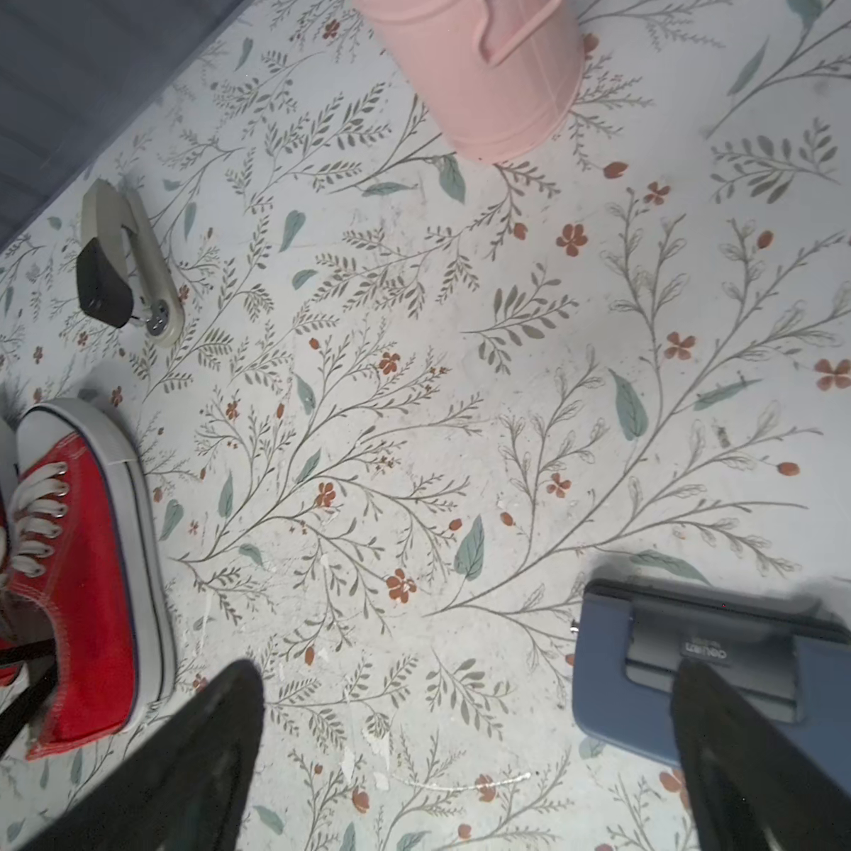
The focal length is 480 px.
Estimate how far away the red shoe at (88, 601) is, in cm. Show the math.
Physical size ≈ 23.3 cm
Edge pixels: (64, 399), (105, 735)
Apparent size = sqrt((105 - 64)^2 + (735 - 399)^2) = 338 px
Depth = focal length * physical size / apparent size = 480 * 23.3 / 338 = 33.1 cm
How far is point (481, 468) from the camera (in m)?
0.27
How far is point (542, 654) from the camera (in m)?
0.24
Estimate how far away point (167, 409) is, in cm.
38.5
